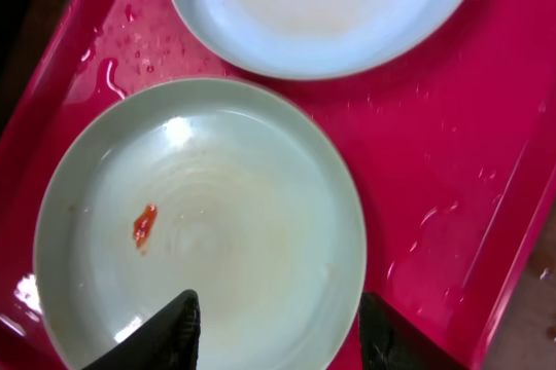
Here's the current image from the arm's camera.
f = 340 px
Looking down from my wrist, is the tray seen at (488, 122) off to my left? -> no
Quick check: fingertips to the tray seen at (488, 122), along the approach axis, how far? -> It's 106 mm.
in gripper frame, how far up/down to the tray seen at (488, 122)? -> It's 27 mm up.
